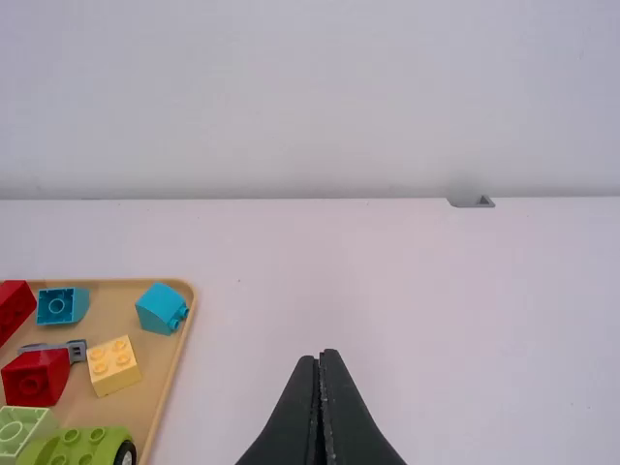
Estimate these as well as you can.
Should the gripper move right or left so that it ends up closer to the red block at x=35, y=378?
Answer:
Left
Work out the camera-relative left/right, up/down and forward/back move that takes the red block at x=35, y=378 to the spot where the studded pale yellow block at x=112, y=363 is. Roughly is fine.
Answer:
47 mm to the right, 5 mm up, 18 mm forward
